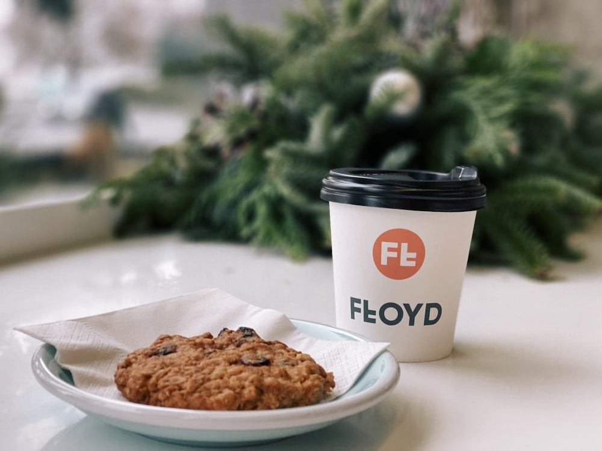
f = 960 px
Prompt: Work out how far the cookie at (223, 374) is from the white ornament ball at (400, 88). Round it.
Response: about 19 inches

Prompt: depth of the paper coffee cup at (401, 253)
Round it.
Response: about 21 inches

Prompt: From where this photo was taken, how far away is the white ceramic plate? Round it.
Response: about 16 inches

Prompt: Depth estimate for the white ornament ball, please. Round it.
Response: about 35 inches

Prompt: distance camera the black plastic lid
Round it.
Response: about 21 inches

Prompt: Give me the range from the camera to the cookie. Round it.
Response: about 17 inches

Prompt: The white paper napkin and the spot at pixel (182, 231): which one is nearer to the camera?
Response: the white paper napkin

